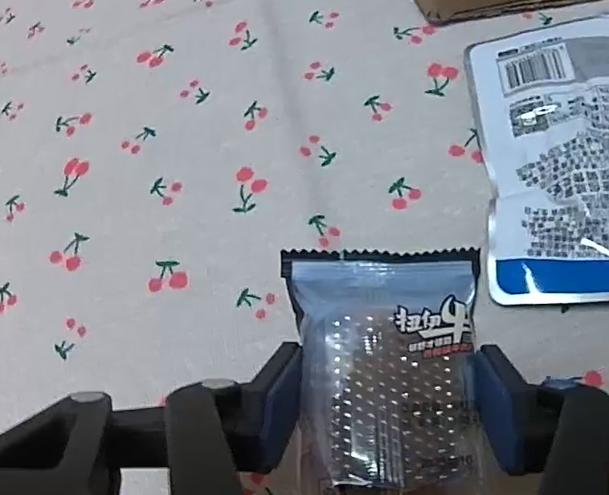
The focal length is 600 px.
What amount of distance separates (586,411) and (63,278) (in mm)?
174

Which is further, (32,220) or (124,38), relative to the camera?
(124,38)

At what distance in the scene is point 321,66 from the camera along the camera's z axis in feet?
0.752

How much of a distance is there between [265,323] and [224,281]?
2.0cm

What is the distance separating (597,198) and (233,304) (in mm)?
117

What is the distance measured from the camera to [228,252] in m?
0.195

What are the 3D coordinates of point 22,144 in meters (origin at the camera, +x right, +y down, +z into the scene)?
(-0.123, -0.042, 0.236)

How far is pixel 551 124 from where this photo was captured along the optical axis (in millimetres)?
183

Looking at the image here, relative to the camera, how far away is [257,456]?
10.1 centimetres

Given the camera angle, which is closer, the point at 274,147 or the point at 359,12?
the point at 274,147

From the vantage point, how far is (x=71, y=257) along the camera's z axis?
0.204 meters

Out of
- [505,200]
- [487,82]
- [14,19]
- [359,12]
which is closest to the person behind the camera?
[505,200]

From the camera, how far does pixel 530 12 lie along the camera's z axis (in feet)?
0.754

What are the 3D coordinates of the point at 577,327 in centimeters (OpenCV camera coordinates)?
(8.0, 2.5, 16.2)

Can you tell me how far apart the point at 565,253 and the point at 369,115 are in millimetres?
88

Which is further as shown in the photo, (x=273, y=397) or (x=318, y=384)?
(x=318, y=384)

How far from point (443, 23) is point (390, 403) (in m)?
0.164

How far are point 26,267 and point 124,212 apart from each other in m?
0.044

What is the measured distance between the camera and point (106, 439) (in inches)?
3.49

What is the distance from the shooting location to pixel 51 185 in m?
0.222

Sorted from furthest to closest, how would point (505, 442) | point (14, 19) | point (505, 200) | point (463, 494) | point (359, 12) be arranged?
point (14, 19) > point (359, 12) > point (505, 200) > point (463, 494) > point (505, 442)

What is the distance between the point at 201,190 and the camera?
208mm

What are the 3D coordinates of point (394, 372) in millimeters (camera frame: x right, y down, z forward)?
(22, 31, 146)
